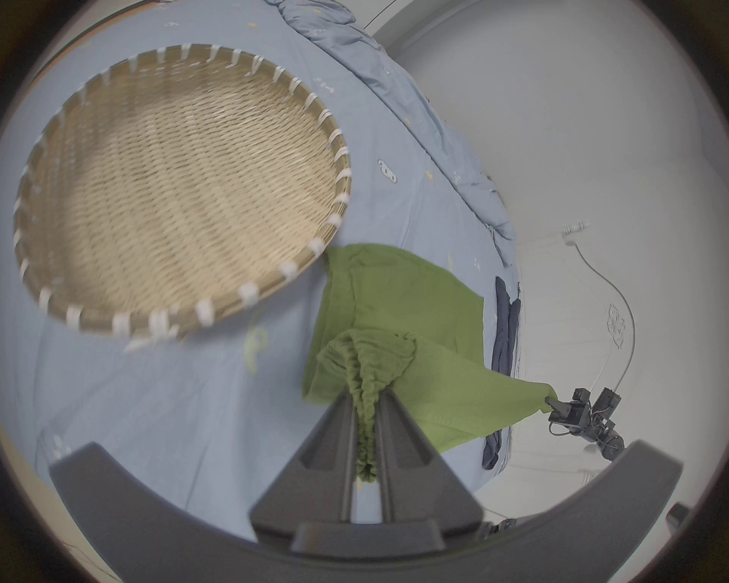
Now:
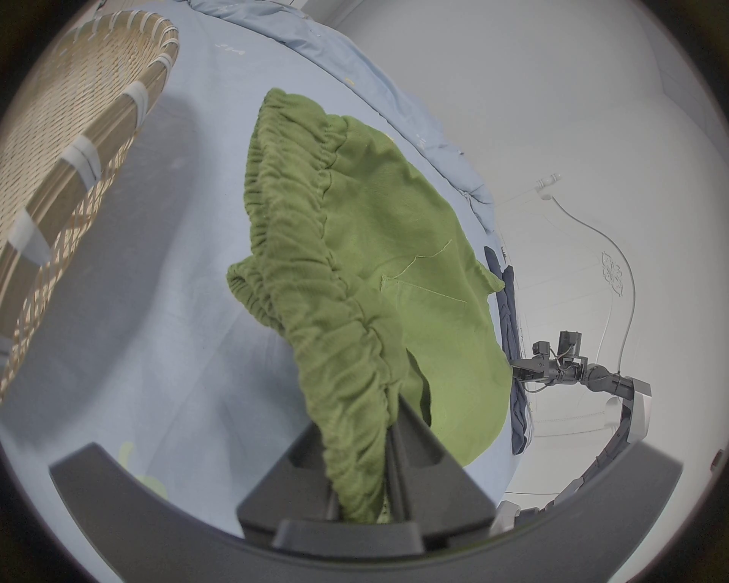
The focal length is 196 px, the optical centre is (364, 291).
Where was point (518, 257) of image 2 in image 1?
[531, 294]
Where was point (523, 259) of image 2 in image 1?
[535, 297]
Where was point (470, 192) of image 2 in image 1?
[495, 226]
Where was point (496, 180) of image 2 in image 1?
[527, 218]
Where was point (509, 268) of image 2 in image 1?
[517, 301]
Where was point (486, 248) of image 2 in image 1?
[498, 279]
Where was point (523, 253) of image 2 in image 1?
[536, 292]
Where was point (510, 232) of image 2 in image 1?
[529, 270]
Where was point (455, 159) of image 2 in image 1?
[485, 196]
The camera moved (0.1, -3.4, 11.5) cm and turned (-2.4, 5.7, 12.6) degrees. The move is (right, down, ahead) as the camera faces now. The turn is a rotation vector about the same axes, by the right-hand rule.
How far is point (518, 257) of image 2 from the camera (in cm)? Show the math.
In image 1: (531, 294)
Lens distortion: too large to triangulate
Depth ≈ 94.6 cm
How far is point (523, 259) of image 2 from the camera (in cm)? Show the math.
In image 1: (535, 297)
Lens distortion: too large to triangulate
Depth ≈ 91.7 cm
